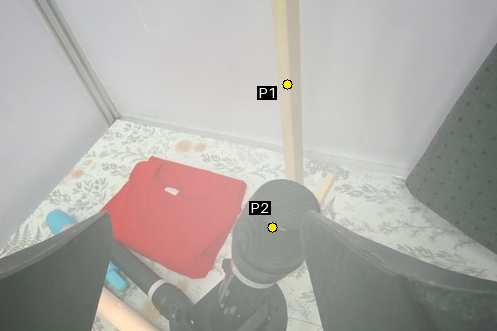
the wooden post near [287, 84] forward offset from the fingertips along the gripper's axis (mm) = 167
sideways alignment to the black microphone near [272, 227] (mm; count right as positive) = 33
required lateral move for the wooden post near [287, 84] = right
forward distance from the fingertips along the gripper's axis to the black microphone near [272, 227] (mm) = 5
